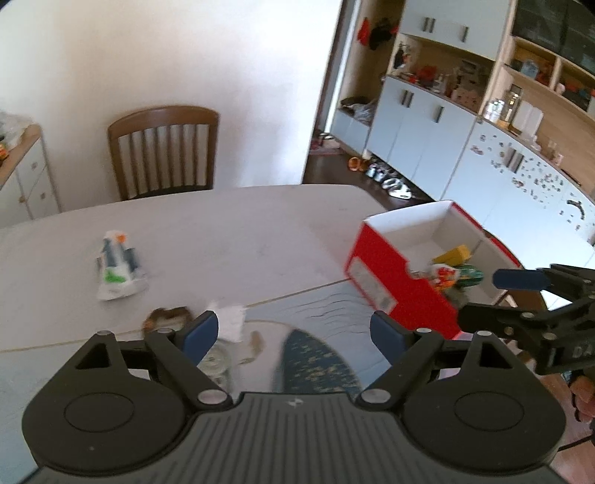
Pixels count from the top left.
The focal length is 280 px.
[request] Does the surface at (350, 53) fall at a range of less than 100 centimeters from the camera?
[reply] no
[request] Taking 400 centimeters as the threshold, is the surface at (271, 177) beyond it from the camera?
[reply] no
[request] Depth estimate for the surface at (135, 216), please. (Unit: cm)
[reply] approx. 46.5 centimeters
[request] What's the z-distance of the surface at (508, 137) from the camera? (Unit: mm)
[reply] approx. 1336 millimeters
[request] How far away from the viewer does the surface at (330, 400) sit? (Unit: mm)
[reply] approx. 59 millimeters
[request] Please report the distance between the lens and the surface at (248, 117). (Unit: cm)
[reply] approx. 114.3 centimeters
